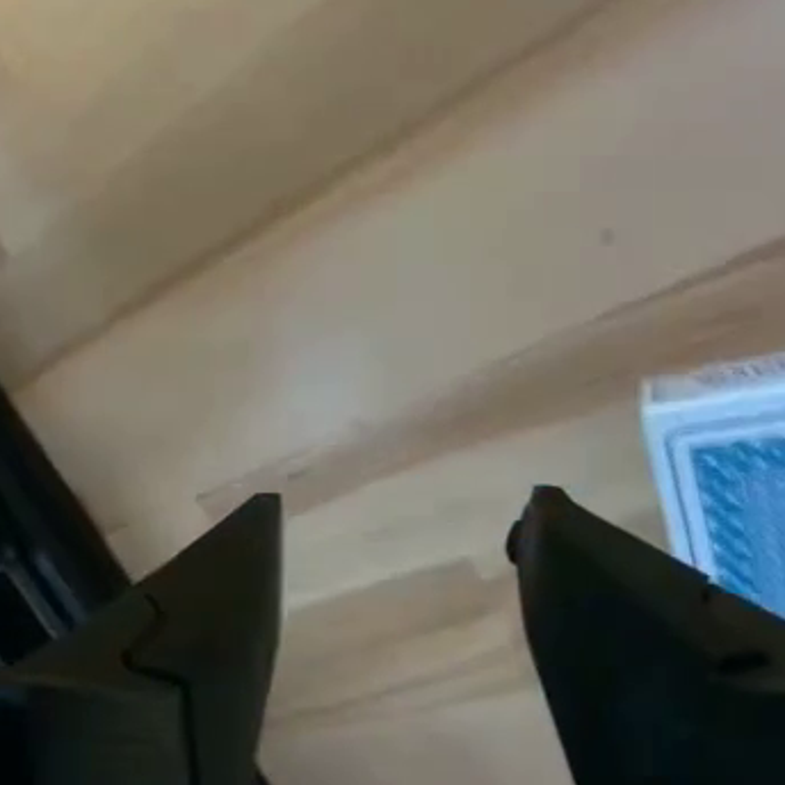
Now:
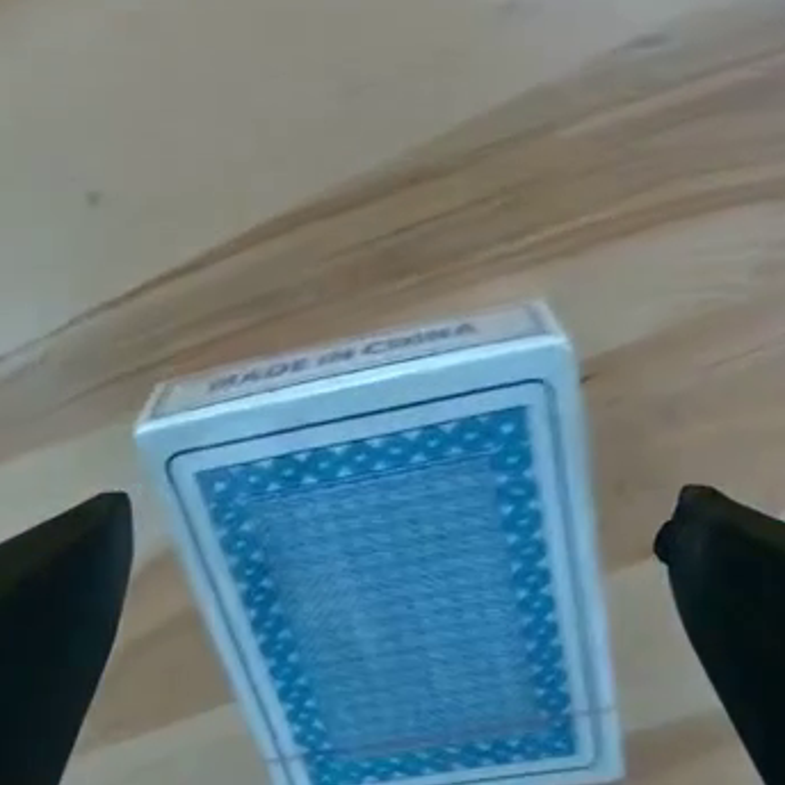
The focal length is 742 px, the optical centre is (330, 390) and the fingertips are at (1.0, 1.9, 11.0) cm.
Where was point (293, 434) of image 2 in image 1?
out of view
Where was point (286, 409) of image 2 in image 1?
[780, 399]
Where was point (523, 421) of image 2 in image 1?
out of view
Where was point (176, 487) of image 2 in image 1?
[672, 457]
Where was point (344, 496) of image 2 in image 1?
out of view
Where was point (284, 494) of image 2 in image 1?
[769, 468]
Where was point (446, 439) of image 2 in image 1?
out of view
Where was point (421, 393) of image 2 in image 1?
out of view
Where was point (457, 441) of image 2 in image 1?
out of view
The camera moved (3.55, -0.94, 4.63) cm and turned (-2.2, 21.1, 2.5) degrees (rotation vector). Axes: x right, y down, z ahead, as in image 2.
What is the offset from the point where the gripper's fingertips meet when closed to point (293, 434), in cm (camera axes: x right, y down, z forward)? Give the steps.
Same point in image 1: out of view, so can't triangulate
Depth ≈ 11.2 cm
Right of the camera = (x − centre x) × depth / focal length = (293 − 330) × 11.2 / 742 = -0.6 cm
Down from the camera = (y − centre y) × depth / focal length = (434 − 390) × 11.2 / 742 = 0.7 cm
Offset = (right, down, depth) − fingertips = (-0.6, 0.7, 11.2) − (1.0, 1.9, 11.0) = (-1.6, -1.2, 0.2) cm
Would closing now pinch that exact spot? maybe
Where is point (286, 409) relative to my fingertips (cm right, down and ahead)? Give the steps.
Same point in image 1: (780, 399)
Lens distortion: small
Corrected for the turn = (780, 399) rotated by (2.2, -21.1, -2.5) degrees = (462, 359)
Parallax in x = 462 − 286 = 176 px
Pixels from centre = 462 − 330 = 132 px
Depth = (focal length × move right − pixels from centre × move ahead) / parallax = (742 × 3.55 − 132 × 4.63) / 176 = (2634.1 − 611.16) / 176 = 2022.94 / 176 = 11.5 cm
Right of the camera = (x − centre x) × depth / focal length = (286 − 330) × 11.5 / 742 = -0.7 cm
Down from the camera = (y − centre y) × depth / focal length = (409 − 390) × 11.5 / 742 = 0.3 cm
Offset = (right, down, depth) − fingertips = (-0.7, 0.3, 11.5) − (1.0, 1.9, 11.0) = (-1.7, -1.6, 0.5) cm
Would closing now pinch that exact spot? maybe
